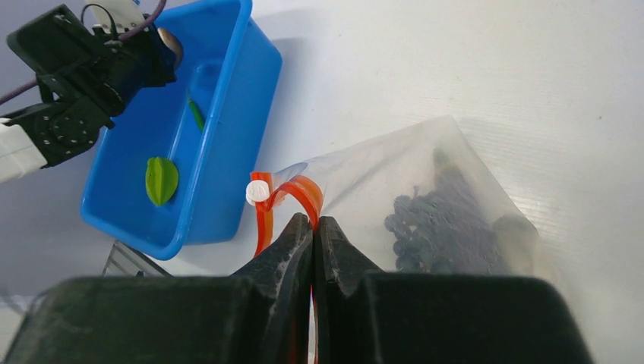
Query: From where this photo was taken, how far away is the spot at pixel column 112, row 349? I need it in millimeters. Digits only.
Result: 30
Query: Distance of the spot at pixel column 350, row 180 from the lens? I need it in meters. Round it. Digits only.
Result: 0.42
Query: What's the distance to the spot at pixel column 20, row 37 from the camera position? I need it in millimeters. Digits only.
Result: 326
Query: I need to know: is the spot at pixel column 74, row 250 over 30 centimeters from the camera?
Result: yes
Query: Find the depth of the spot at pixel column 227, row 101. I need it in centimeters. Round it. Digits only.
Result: 45
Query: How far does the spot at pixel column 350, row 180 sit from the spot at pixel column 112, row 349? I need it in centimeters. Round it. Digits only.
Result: 40
